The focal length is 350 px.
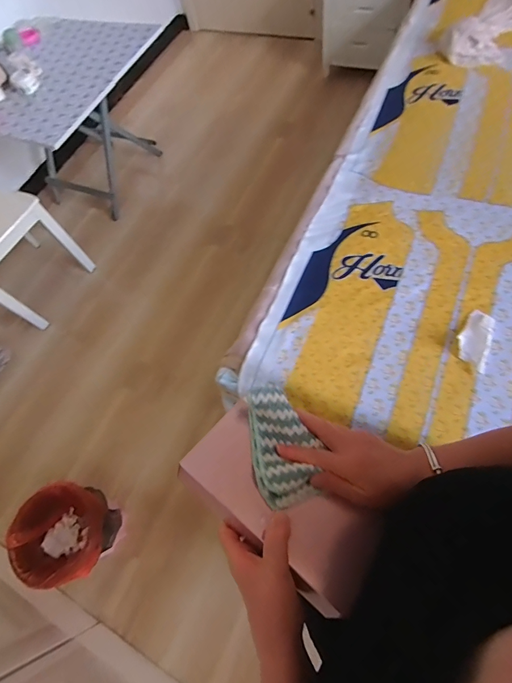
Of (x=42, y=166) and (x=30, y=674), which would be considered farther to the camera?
(x=42, y=166)

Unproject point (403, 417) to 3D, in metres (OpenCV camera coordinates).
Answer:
(0.324, 0.166, 0.768)

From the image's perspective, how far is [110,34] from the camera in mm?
1724

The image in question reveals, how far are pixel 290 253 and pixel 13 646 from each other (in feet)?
4.205

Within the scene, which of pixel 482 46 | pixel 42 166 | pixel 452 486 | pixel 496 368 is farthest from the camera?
pixel 42 166

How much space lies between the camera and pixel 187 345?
163.0 cm

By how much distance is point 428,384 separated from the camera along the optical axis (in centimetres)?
78.6

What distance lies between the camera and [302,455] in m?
0.351

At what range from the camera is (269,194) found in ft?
5.991

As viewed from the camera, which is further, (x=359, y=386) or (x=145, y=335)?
(x=145, y=335)

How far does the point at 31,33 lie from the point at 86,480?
219.6 centimetres

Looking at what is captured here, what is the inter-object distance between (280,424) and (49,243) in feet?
7.126

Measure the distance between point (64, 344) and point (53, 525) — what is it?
85.9cm

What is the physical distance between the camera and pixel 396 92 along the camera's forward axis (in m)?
1.279

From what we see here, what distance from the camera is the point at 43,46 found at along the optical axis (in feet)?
5.642

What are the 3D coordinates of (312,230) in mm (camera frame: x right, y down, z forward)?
(168, -330, 1043)

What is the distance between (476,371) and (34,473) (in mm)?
1642

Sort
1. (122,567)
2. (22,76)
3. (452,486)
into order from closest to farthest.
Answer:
(452,486) → (122,567) → (22,76)

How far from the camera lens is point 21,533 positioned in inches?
41.40

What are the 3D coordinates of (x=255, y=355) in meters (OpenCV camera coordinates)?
(-0.002, 0.035, 0.877)

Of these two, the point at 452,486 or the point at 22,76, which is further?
the point at 22,76

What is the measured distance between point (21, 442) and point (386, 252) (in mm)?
1639

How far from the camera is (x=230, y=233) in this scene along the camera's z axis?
179.1 centimetres
